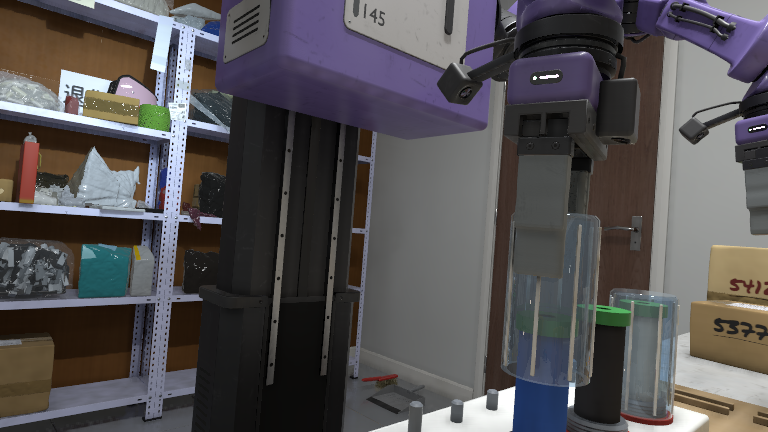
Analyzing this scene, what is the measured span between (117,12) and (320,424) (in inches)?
82.98

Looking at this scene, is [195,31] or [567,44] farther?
[195,31]

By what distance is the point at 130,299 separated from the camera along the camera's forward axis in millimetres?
2065

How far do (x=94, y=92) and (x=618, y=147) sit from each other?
2264 millimetres

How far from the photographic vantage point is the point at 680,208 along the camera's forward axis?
195.8 cm

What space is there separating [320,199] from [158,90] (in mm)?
2040

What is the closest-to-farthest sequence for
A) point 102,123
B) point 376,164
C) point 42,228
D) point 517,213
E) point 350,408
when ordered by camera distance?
1. point 517,213
2. point 102,123
3. point 42,228
4. point 350,408
5. point 376,164

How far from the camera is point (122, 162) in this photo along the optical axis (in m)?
2.31

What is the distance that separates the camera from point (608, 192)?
2.18 meters

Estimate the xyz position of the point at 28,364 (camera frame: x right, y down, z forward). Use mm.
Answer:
(-1373, 574, 1840)

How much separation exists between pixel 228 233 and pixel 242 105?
7.12 inches

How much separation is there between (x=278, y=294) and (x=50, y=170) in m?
2.00

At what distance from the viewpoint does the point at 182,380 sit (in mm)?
2343

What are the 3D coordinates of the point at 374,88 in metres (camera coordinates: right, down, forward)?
(-0.011, -0.142, 0.532)

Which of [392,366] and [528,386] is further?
[392,366]

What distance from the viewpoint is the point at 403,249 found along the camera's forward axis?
10.179 feet

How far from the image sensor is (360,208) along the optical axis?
3.35m

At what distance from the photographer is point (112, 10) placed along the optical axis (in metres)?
2.07

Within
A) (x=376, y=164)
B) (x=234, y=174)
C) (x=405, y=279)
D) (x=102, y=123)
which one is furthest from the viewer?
(x=376, y=164)

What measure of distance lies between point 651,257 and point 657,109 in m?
0.64

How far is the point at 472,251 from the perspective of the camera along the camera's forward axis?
2.70 meters

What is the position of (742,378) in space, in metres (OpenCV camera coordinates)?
(0.559, 0.253, 0.742)

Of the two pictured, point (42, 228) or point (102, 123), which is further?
point (42, 228)
